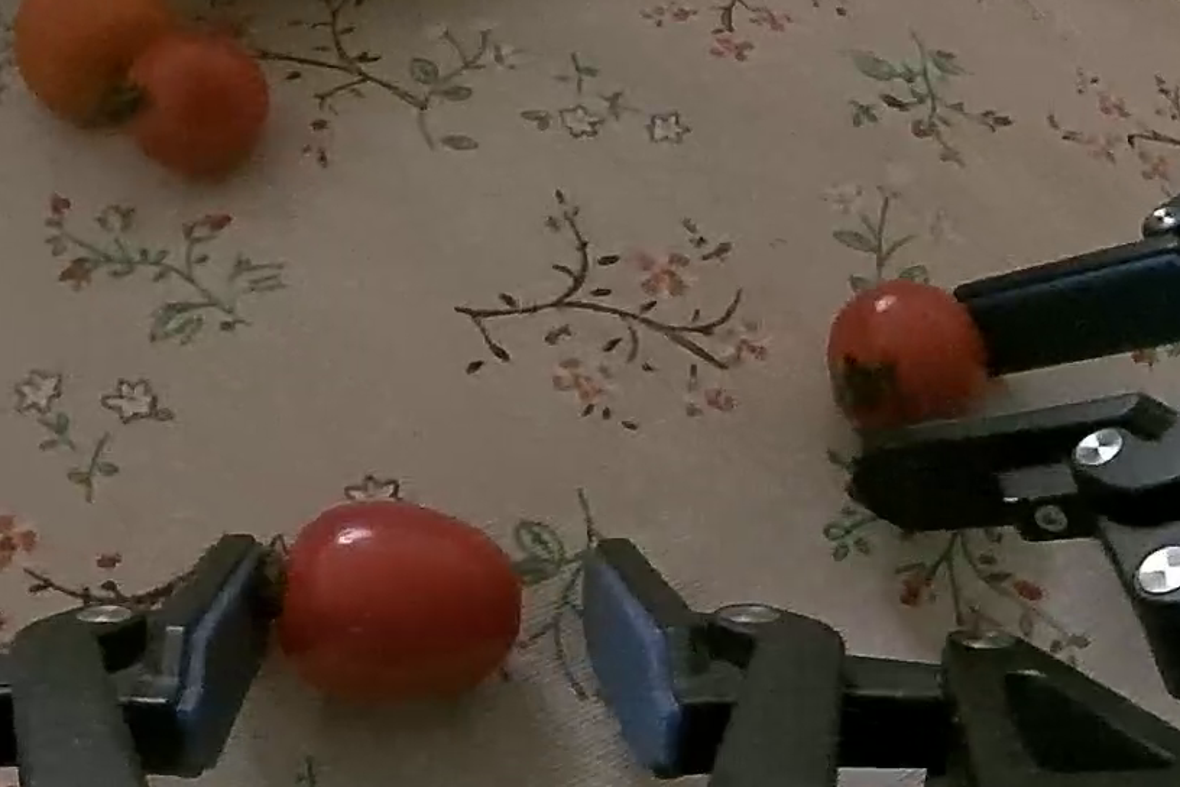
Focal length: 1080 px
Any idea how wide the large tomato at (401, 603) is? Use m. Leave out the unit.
0.032
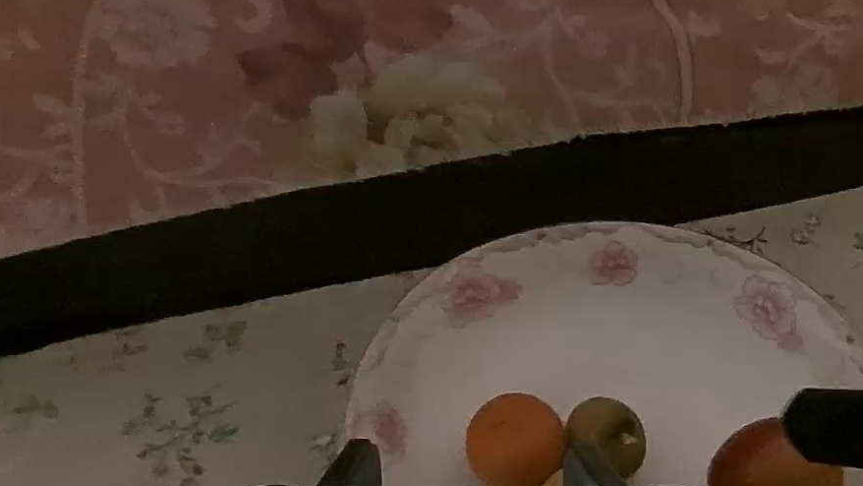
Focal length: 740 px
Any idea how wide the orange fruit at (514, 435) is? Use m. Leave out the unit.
0.030
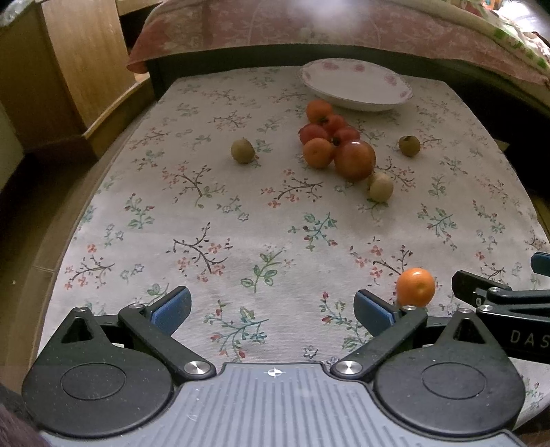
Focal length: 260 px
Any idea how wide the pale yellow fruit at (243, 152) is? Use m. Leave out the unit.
0.024
